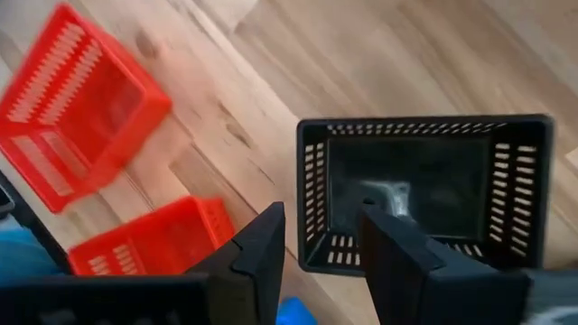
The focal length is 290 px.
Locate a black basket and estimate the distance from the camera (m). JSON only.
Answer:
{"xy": [424, 195], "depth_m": 0.242}

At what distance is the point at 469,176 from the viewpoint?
0.232 metres

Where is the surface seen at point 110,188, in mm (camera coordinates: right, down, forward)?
(-201, 27, 319)

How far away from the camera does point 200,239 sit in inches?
11.77

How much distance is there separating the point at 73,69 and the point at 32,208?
19.0cm

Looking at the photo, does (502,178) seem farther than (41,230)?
No

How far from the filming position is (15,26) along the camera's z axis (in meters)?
0.323

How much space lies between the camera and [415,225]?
0.808 ft

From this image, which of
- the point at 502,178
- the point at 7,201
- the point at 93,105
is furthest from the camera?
the point at 7,201

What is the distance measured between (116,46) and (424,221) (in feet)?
1.039

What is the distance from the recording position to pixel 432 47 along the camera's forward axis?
230mm

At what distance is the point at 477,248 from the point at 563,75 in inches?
5.60

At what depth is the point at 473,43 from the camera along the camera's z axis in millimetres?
223

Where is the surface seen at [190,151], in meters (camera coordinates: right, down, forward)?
(-0.103, -0.012, 0.291)

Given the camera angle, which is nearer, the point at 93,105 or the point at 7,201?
the point at 93,105

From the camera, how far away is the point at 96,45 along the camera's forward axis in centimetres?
27.9

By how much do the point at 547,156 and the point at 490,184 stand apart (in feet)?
0.202

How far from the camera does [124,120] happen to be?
0.303 metres
